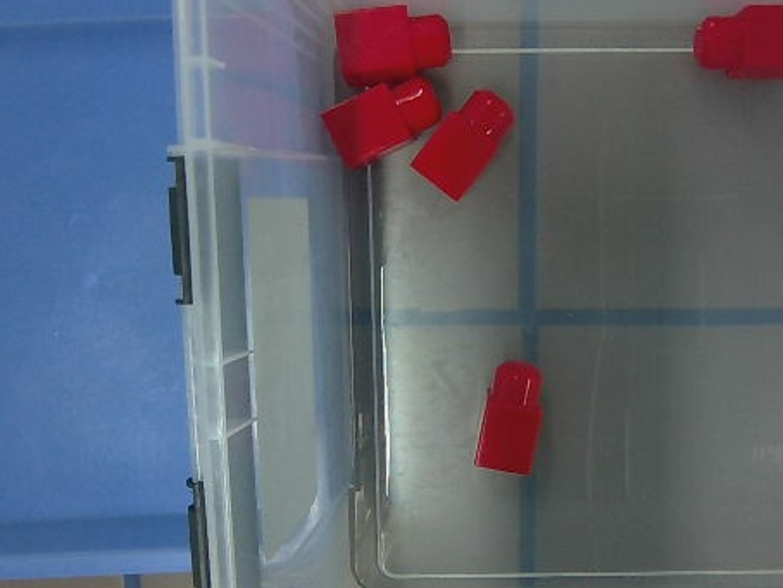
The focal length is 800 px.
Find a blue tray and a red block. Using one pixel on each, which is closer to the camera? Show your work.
Blue tray: pixel (56, 421), depth ≈ 46.5 cm
Red block: pixel (761, 42), depth ≈ 40.8 cm
Depths: 40.8 < 46.5
Closer: red block
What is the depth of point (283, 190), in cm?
34.9
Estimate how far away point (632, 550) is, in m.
0.479
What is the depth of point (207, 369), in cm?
29.2
